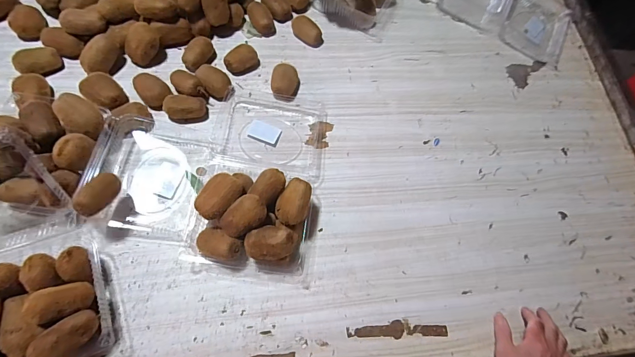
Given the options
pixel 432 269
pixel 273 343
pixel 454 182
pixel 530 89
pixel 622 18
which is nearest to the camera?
pixel 273 343

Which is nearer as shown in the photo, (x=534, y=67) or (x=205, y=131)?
(x=205, y=131)

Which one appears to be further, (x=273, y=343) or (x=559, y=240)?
(x=559, y=240)

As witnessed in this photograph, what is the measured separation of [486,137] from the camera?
27.58 inches

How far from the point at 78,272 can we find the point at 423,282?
0.546 m

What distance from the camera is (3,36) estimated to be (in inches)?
25.63

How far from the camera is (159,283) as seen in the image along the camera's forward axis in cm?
53.7

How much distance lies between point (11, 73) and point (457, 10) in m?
0.989

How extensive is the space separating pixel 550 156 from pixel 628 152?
0.177 metres

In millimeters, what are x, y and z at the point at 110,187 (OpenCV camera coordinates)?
(-317, 14, 503)

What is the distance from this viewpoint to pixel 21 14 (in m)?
0.631

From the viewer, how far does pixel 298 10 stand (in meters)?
0.756

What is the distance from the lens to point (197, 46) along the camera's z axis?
65.9cm

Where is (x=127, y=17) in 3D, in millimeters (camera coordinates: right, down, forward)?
(-375, -320, 651)

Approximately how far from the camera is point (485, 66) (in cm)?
76.6

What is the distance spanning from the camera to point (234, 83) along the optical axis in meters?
0.676

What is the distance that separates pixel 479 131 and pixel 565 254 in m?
0.288

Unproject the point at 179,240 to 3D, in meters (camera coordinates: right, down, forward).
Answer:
(-0.238, 0.107, 0.568)

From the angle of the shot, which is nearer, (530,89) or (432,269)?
(432,269)

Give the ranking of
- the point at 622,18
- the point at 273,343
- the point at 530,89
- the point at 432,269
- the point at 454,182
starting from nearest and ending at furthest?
the point at 273,343 → the point at 432,269 → the point at 454,182 → the point at 530,89 → the point at 622,18

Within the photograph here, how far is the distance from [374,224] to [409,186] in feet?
0.351

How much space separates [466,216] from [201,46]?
62.3 cm

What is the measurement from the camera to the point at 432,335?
558 millimetres
